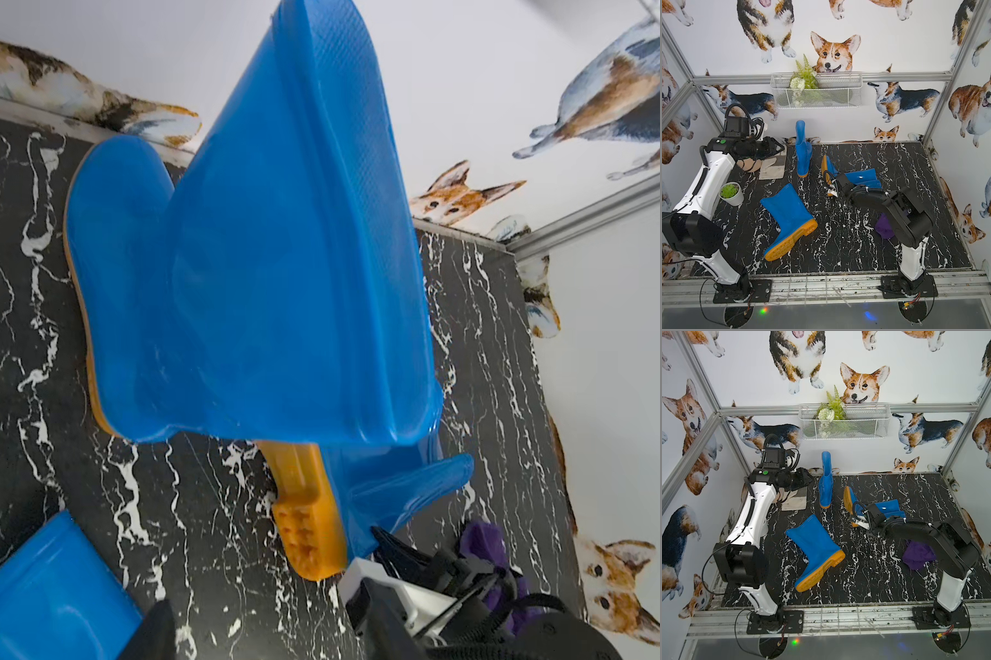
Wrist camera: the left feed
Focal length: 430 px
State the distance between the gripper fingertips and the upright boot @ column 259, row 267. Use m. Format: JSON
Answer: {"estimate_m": 0.129}
